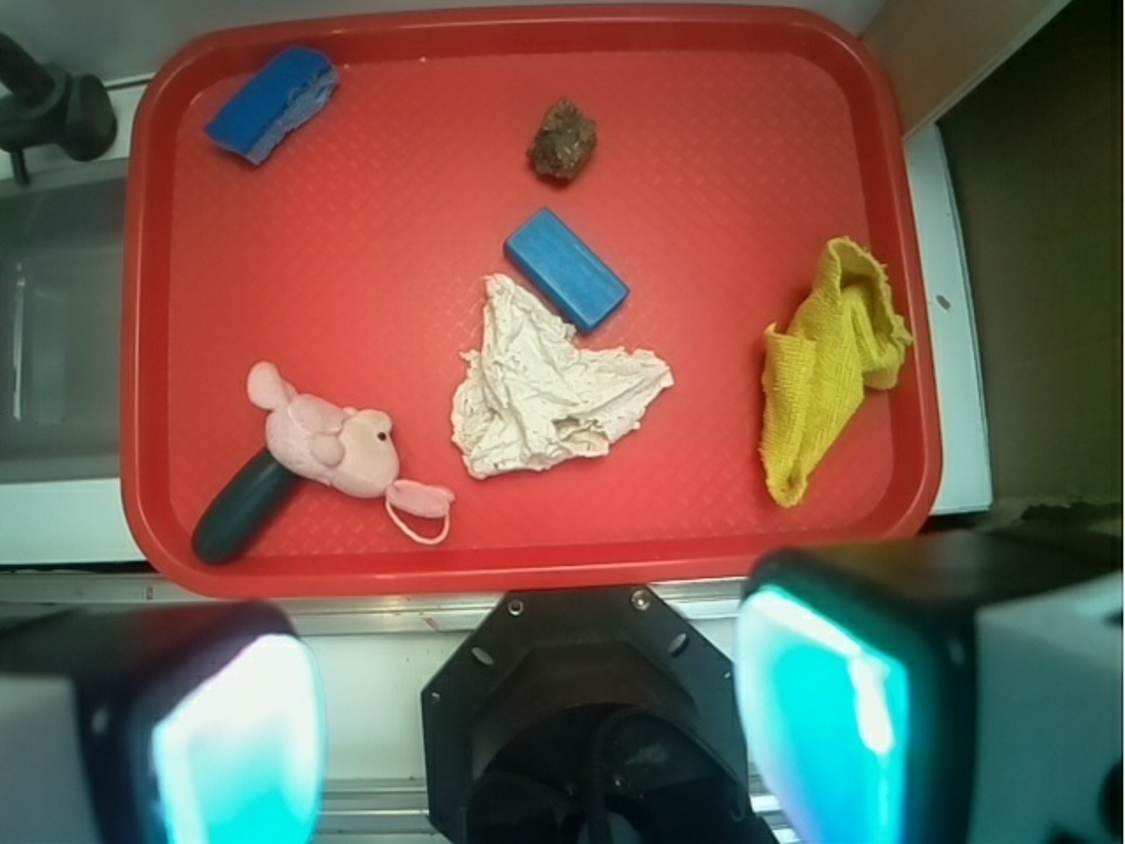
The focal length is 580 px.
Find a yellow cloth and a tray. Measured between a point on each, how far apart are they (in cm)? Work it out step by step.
Yellow cloth: at (830, 361), depth ≈ 26.5 cm
Tray: at (739, 159), depth ≈ 30.7 cm
Difference across the image ≈ 11.8 cm
Depth difference = 30.7 − 26.5 = 4.2 cm
Straight-line distance = √(difference across the image² + depth difference²) = √(11.8² + 4.2²) = 12.5 cm
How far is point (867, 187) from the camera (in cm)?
30.4
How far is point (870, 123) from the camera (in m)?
0.299
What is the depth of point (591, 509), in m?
0.290
